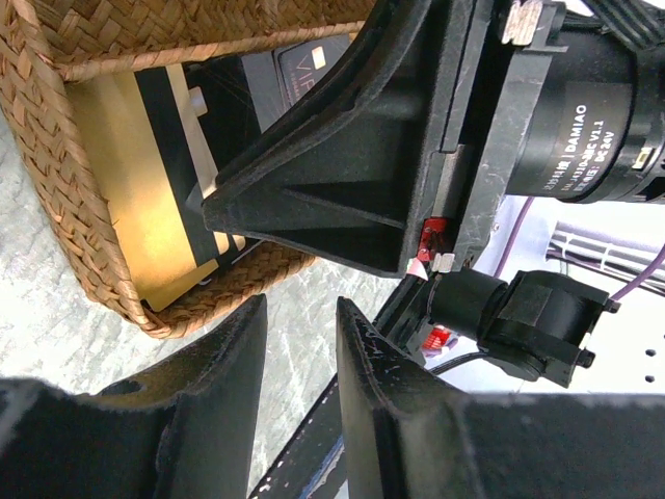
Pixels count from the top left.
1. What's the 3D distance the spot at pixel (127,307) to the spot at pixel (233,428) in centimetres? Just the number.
9.2
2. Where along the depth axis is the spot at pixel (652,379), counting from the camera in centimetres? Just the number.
32.5
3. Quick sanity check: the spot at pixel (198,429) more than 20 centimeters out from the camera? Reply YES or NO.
NO
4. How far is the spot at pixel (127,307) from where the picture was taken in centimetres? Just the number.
16.4
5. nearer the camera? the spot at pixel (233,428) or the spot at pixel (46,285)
spot at pixel (233,428)
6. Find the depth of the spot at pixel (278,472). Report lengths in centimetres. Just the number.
36.3
